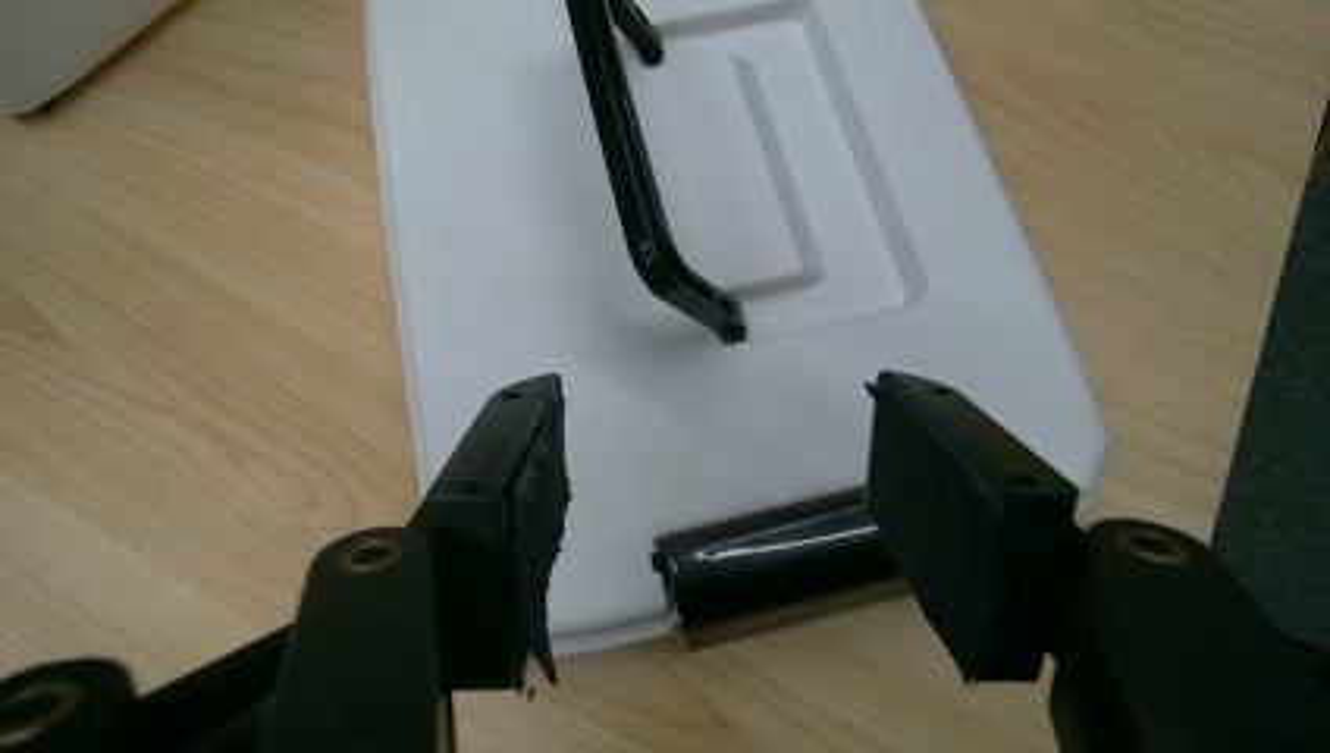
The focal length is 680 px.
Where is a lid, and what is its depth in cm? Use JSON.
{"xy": [519, 236], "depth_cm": 19.1}
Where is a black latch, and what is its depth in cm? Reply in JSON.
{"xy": [776, 569], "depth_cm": 15.5}
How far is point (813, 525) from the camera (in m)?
0.158
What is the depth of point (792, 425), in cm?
17.3
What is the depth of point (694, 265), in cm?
18.6
